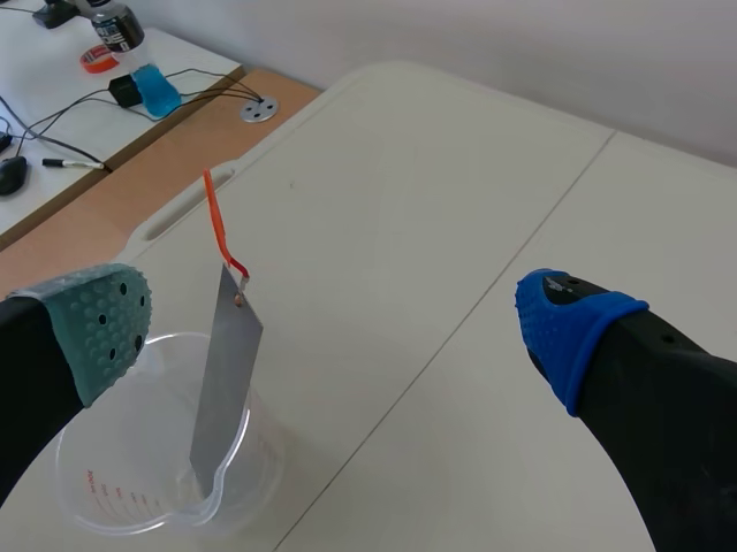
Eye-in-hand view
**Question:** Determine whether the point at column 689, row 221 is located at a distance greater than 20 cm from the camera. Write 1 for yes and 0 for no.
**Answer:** 1

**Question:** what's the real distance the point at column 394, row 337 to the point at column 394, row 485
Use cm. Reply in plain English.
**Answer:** Straight-line distance, the point at column 394, row 337 to the point at column 394, row 485: 9.3 cm.

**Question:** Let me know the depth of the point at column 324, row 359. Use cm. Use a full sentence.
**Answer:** The range from the camera to the point at column 324, row 359 is 30.3 cm.

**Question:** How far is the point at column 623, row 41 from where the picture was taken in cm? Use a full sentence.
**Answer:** From the viewpoint of this photo, the point at column 623, row 41 is 43.9 cm away.

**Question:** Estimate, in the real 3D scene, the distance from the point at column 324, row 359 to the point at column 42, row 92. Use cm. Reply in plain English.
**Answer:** Straight-line distance, the point at column 324, row 359 to the point at column 42, row 92: 108.3 cm.

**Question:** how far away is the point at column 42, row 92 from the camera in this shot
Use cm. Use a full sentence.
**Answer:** Seen from the camera, the point at column 42, row 92 lies at a depth of 98.5 cm.

